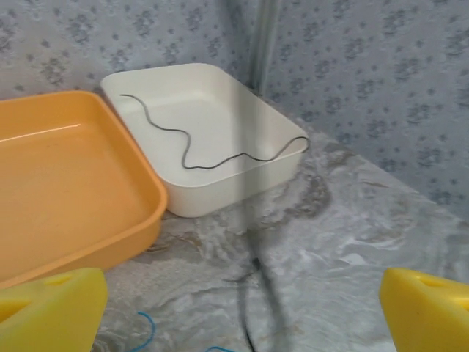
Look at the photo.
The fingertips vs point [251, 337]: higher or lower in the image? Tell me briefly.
The fingertips are higher in the image.
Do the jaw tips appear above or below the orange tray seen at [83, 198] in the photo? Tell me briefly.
The jaw tips appear below the orange tray seen at [83, 198] in the photo.
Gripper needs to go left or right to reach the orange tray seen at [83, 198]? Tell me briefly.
left
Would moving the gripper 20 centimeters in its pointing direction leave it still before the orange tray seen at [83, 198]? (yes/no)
Yes
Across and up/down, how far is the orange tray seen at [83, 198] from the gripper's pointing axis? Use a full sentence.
Move the gripper 22.7 centimeters to the left and 13.4 centimeters down.
